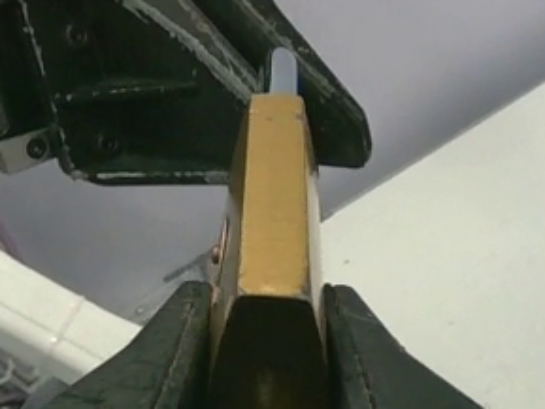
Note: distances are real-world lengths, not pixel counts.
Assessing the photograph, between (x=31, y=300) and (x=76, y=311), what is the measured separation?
31mm

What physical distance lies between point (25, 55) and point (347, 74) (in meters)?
0.612

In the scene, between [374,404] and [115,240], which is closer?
[374,404]

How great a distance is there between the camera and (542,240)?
687 mm

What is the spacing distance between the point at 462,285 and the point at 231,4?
54.5 centimetres

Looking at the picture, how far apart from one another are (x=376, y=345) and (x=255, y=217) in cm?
2.3

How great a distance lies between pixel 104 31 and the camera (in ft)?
0.699

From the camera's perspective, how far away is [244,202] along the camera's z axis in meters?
0.108

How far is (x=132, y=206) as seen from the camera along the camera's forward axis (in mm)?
845

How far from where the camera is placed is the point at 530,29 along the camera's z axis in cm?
83.0

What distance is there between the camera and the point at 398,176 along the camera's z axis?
2.738ft

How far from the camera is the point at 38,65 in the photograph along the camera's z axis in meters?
0.214

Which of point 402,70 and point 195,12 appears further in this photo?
point 402,70

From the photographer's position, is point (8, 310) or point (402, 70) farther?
point (402, 70)

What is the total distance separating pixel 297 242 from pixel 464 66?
774mm

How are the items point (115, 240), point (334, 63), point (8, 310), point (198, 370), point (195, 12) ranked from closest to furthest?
point (198, 370), point (195, 12), point (8, 310), point (334, 63), point (115, 240)

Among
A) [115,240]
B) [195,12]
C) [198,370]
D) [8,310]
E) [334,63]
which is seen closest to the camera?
[198,370]

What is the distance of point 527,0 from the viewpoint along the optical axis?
2.659 feet

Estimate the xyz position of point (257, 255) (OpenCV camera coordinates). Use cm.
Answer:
(-0.2, 0.6, 9.9)

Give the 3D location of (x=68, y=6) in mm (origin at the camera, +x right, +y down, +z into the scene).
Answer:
(-53, -51, 211)

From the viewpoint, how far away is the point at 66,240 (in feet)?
2.782

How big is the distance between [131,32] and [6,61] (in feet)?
0.128

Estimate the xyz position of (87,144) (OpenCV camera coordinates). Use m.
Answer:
(-0.050, -0.016, 0.221)
